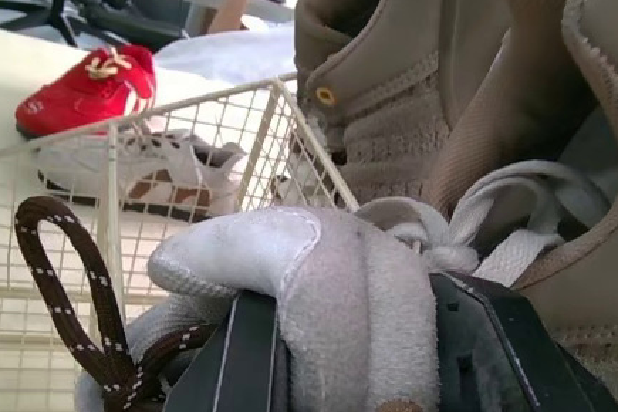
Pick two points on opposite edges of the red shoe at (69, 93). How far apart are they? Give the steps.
Actual size ≈ 13.5 cm
Endpoints: (19, 106), (154, 72)
Size in pixels = √((154 - 19)² + (106 - 72)²) = 139 px
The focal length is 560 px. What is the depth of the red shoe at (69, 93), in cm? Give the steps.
Depth = focal length × actual size / size in pixels = 560 × 13.5 / 139 = 54.4 cm
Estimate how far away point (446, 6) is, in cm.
16.7
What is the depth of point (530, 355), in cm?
6.5
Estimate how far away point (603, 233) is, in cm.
8.7
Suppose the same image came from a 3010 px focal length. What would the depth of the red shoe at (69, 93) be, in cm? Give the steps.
Depth = focal length × actual size / size in pixels = 3010 × 13.5 / 139 = 292.3 cm
